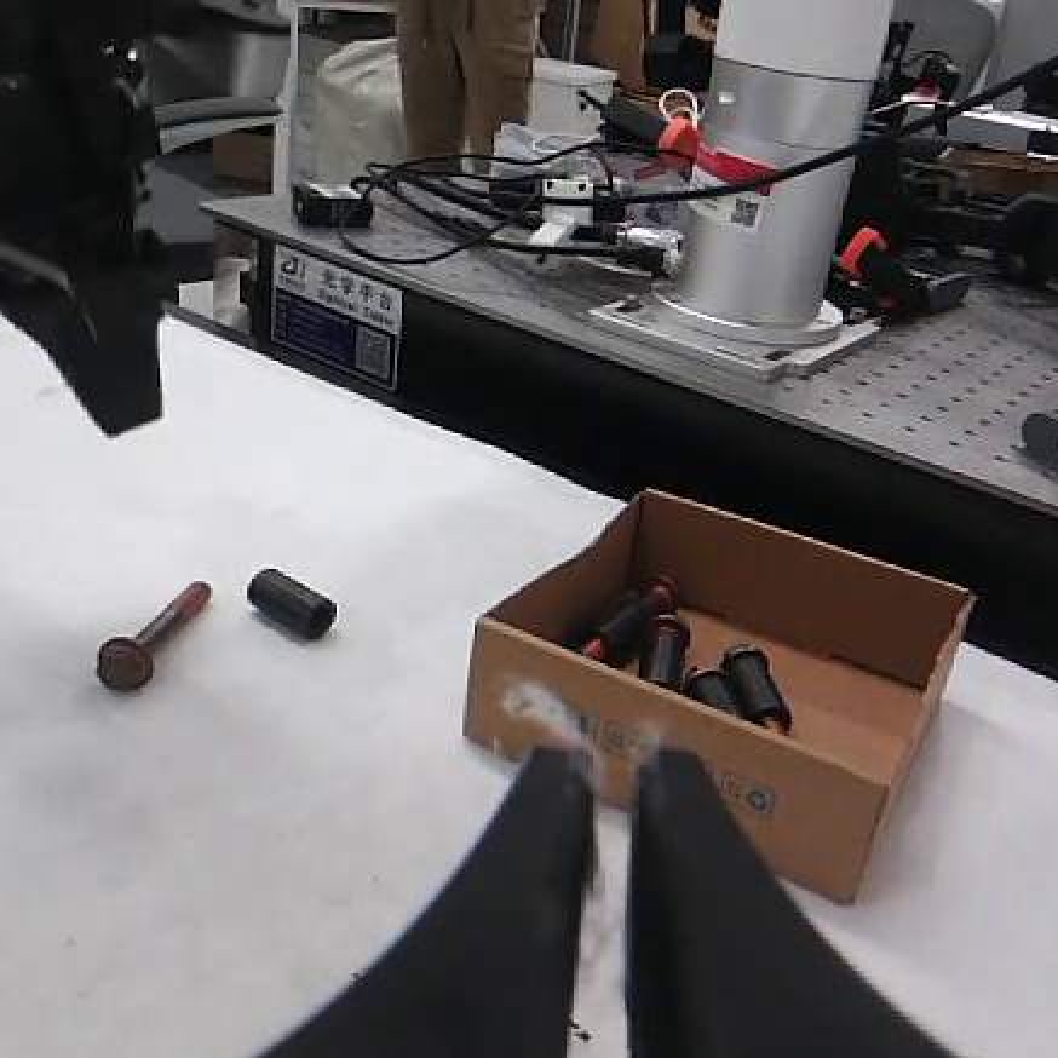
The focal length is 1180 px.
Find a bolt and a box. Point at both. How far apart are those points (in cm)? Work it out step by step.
Bolt: at (124, 667), depth ≈ 41.8 cm
Box: at (855, 630), depth ≈ 50.2 cm
Difference across the image ≈ 27.5 cm
Depth difference = 50.2 − 41.8 = 8.4 cm
Total distance = √(difference across the image² + depth difference²) = √(27.5² + 8.4²) = 28.8 cm
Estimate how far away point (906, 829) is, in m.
0.417
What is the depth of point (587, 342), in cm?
68.1
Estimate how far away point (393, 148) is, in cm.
310.7
